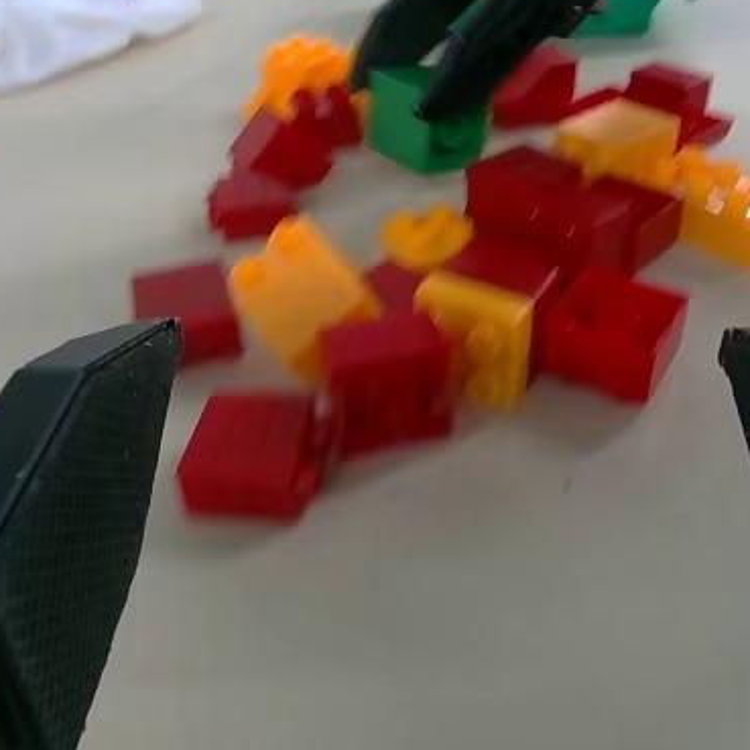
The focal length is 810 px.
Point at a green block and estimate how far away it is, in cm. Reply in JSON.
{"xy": [425, 147], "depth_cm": 33.5}
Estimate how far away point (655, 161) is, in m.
0.30
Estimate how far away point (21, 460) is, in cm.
6.5
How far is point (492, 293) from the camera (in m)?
0.22
